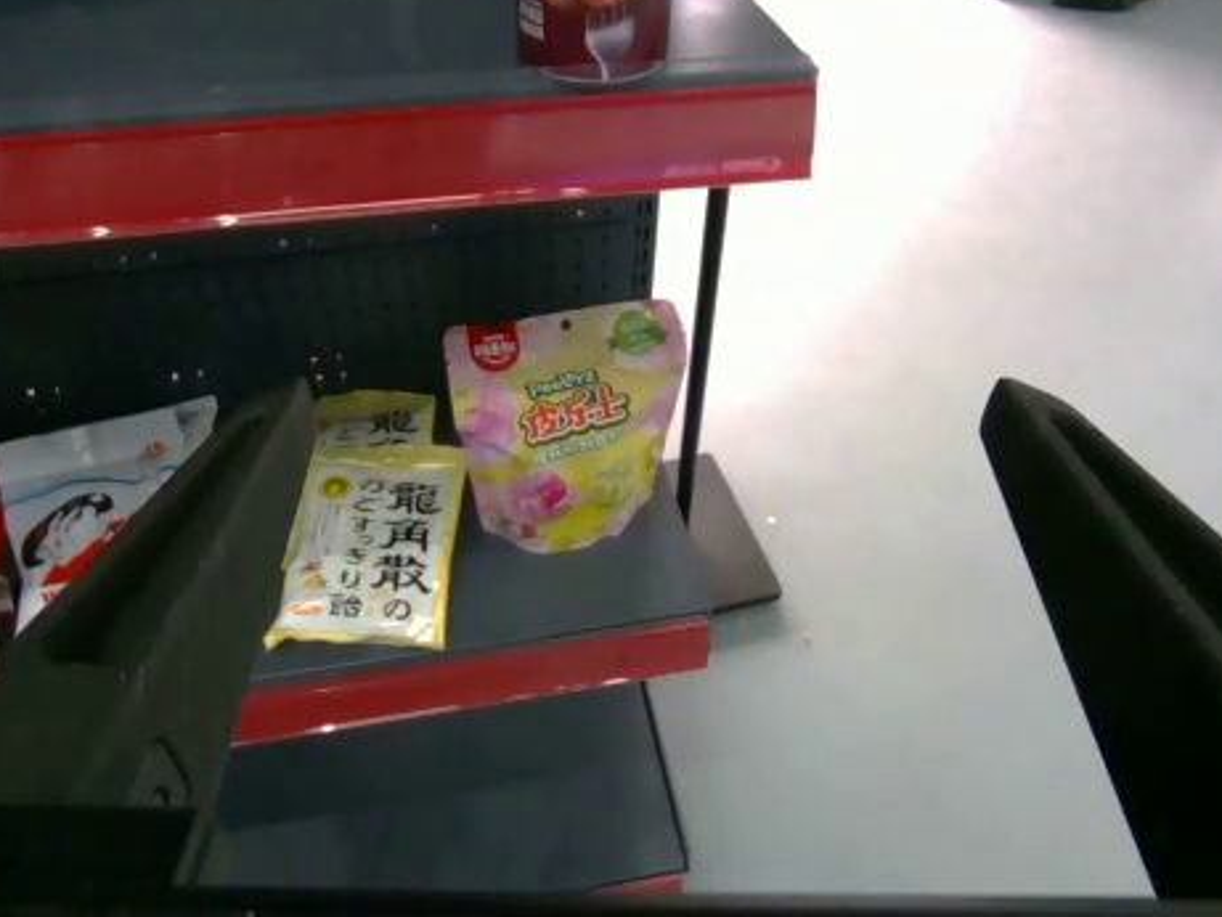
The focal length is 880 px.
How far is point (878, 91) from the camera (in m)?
2.539
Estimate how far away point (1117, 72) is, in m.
2.691
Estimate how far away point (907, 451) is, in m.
1.544
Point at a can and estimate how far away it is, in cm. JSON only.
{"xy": [589, 3], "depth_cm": 34.0}
